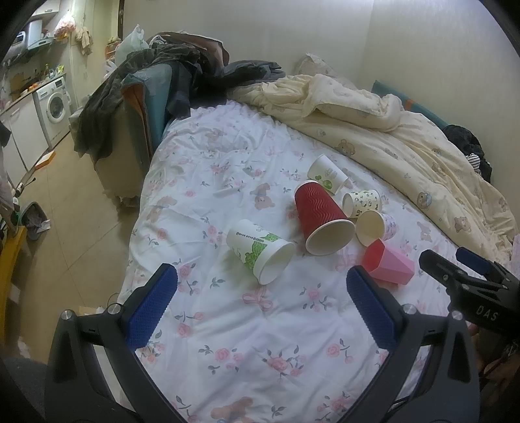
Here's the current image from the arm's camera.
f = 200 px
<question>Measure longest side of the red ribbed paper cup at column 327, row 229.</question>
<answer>13.2 centimeters</answer>
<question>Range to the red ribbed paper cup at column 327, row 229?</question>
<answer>29.6 centimeters</answer>
